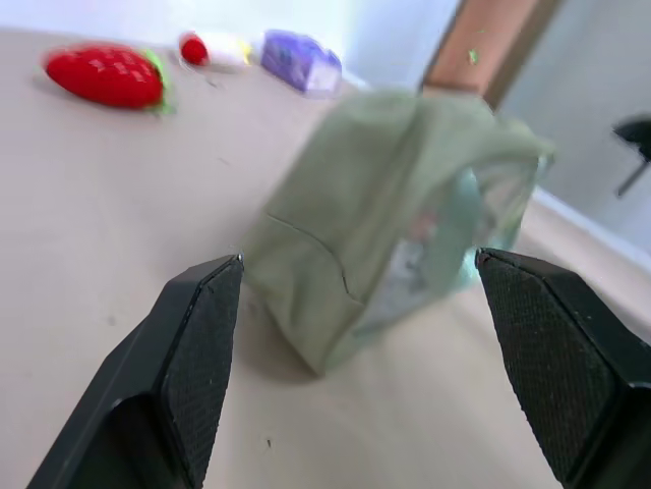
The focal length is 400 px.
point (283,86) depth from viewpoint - 69.2 cm.
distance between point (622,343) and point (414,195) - 13.1 cm.
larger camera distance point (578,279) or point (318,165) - Point (318,165).
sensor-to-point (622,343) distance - 6.1 cm.
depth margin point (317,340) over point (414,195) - 3.6 cm.
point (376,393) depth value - 24.8 cm.
